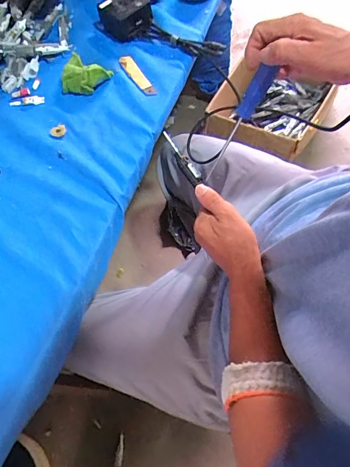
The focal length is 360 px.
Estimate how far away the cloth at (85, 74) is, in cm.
63.7
